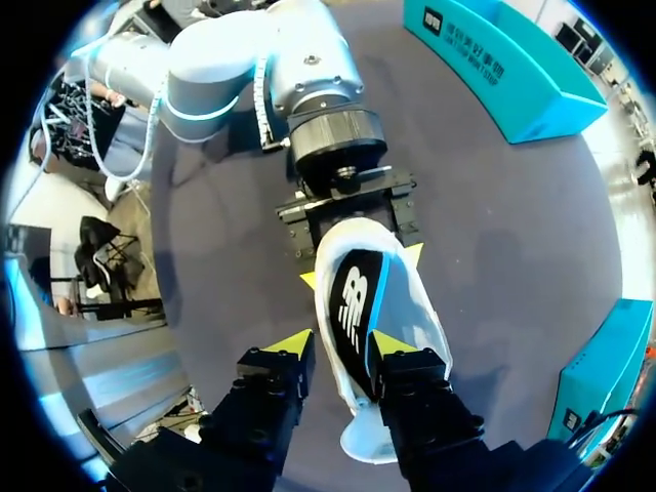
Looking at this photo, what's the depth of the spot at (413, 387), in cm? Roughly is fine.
7
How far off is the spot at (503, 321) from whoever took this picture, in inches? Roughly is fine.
8
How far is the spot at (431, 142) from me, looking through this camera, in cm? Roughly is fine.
24
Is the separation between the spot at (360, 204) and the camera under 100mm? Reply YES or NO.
NO
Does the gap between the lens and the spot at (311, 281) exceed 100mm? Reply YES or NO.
YES
